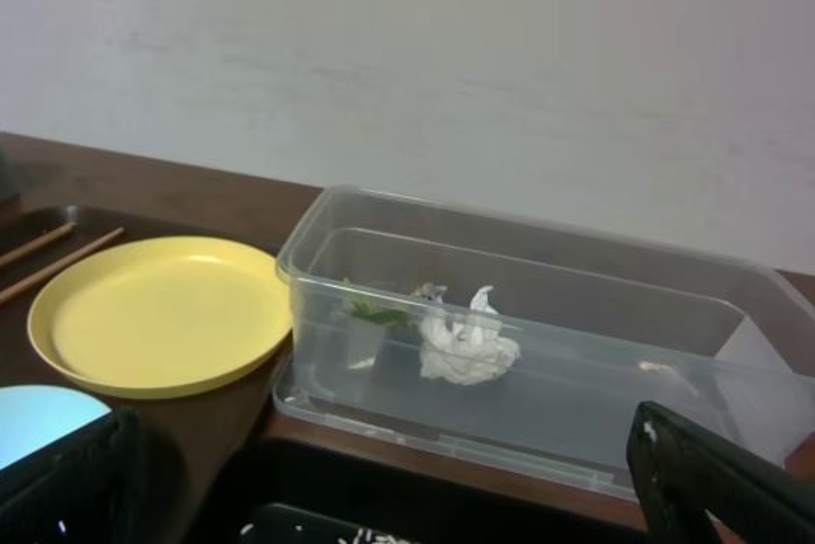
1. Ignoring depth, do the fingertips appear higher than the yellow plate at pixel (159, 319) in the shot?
No
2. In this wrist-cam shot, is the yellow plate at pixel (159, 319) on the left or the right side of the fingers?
Left
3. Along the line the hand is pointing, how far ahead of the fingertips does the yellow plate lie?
0.244 meters
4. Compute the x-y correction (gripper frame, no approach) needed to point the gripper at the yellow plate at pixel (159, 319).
Left: 0.165 meters, then down: 0.115 meters
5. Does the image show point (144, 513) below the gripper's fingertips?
Yes
